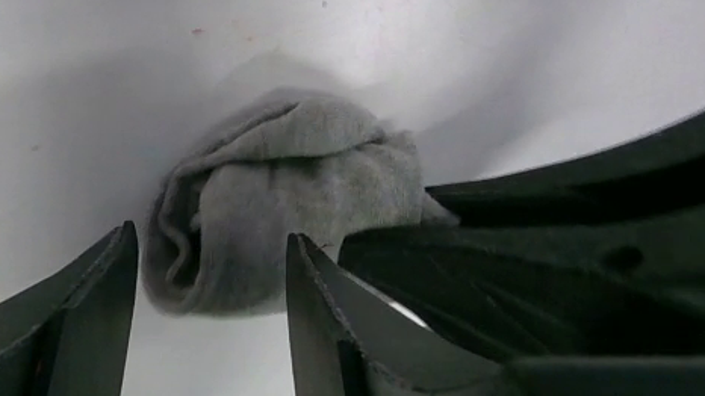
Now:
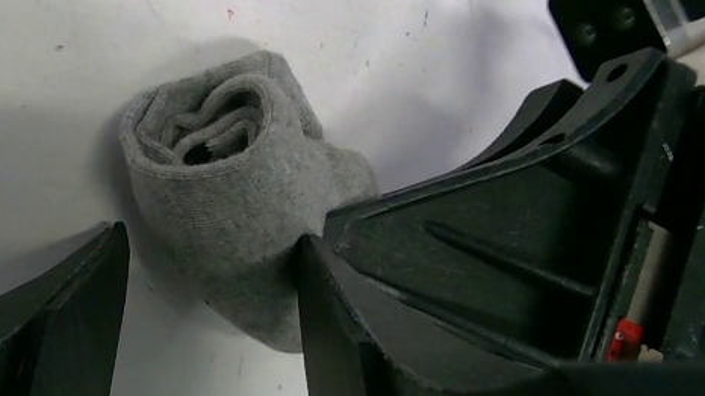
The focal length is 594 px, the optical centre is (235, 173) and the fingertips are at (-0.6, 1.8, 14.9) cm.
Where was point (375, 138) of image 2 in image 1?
[438, 79]
